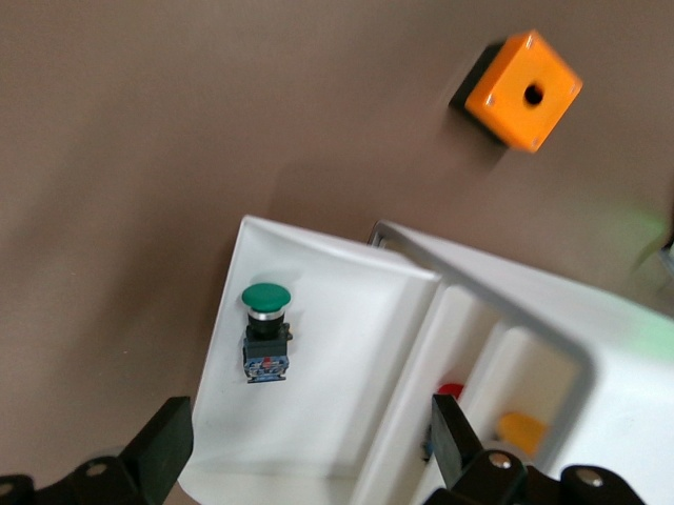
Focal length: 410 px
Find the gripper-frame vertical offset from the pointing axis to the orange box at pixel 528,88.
186 millimeters up
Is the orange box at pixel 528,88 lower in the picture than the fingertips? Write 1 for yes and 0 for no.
0
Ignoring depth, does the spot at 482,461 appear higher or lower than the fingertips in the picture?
lower
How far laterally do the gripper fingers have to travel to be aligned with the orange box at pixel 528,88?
186 millimeters to the right
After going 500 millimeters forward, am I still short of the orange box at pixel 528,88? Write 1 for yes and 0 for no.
0
